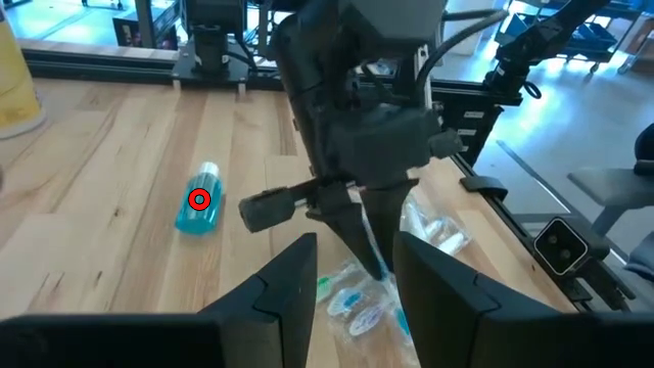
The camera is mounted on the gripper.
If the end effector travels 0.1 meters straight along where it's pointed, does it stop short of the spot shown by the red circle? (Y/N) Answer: Y
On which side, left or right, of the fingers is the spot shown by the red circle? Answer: left
